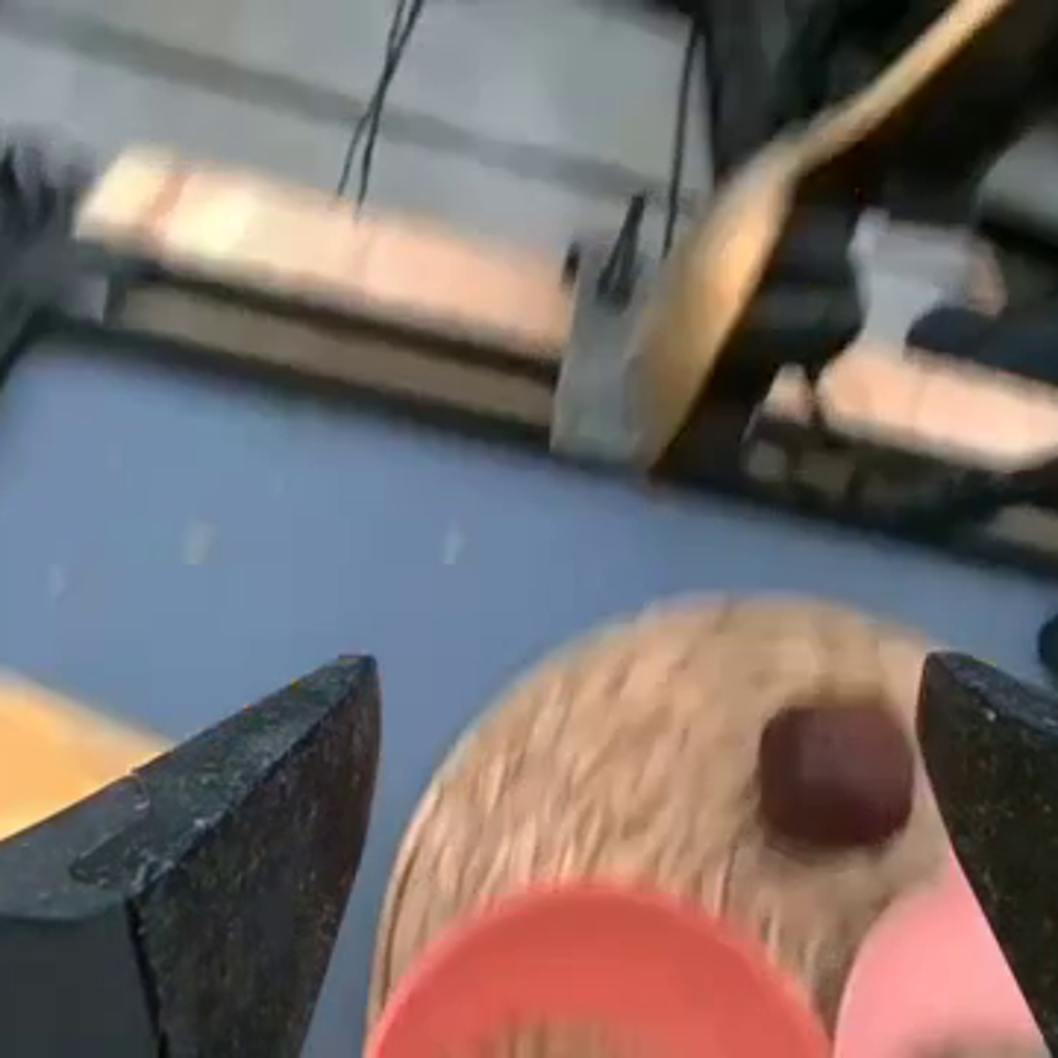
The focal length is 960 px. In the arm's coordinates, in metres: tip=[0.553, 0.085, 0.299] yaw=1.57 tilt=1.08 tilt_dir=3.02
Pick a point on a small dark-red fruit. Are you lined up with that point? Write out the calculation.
Small dark-red fruit: at (836, 768)
Going straight down, the gripper lands: below the picture
Offset right in the picture ≈ 0.133 m
Offset up in the picture ≈ 0.112 m
Picture right, in the arm's axes = (cos(yaw), sin(yaw)) = (cos(1.57), sin(1.57)) = (0.001, 1.000)
Picture up, in the arm's axes = (-sin(yaw), cos(yaw)) = (-1.000, 0.001)
Move = offset right × picture right + offset up × picture up = 0.133 × (0.001, 1.000) + 0.112 × (-1.000, 0.001) = (-0.112, 0.133) m
New position = tip + move = (0.553, 0.085) + (-0.112, 0.133) = (0.441, 0.218) m
Length of the move = √((-0.112)² + 0.133²) = 0.174 m
Lined up (within 0.02 m)? 0.174 ≥ 0.02, so no
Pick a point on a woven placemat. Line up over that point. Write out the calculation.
Woven placemat: at (603, 756)
Going straight down, the gripper lands: below the picture
Offset right in the picture ≈ 0.059 m
Offset up in the picture ≈ 0.146 m
Picture right, in the arm's axes = (cos(yaw), sin(yaw)) = (cos(1.57), sin(1.57)) = (0.001, 1.000)
Picture up, in the arm's axes = (-sin(yaw), cos(yaw)) = (-1.000, 0.001)
Move = offset right × picture right + offset up × picture up = 0.059 × (0.001, 1.000) + 0.146 × (-1.000, 0.001) = (-0.146, 0.059) m
New position = tip + move = (0.553, 0.085) + (-0.146, 0.059) = (0.407, 0.144) m
Length of the move = √((-0.146)² + 0.059²) = 0.157 m
Already lined up (within 0.02 m)? 0.157 ≥ 0.02, so no
